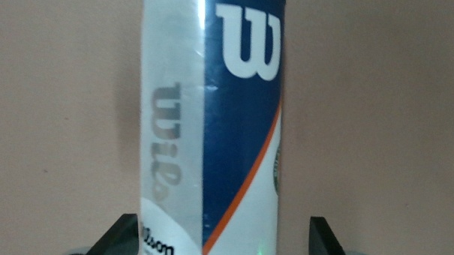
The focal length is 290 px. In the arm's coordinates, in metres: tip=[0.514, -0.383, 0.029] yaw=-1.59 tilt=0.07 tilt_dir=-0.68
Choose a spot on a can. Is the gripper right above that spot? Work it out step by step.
Can: at (212, 25)
Going straight down, the gripper lands at: (224, 233)
Error right in the image ~ -0.002 m
Error up in the image ~ 0.104 m
Image right, in the arm's axes = (cos(yaw), sin(yaw)) = (cos(-1.59), sin(-1.59)) = (-0.019, -1.000)
Image up, in the arm's axes = (-sin(yaw), cos(yaw)) = (1.000, -0.019)
Move = error right * image right + error up * image up = -0.002 * (-0.019, -1.000) + 0.104 * (1.000, -0.019) = (0.104, 0.000) m
Goal = tip + move = (0.514, -0.383) + (0.104, 0.000) = (0.618, -0.383) m
Distance to move = sqrt(0.104**2 + 0.000**2) = 0.104 m
Lined up (within 0.02 m)? 0.104 >= 0.02, so no
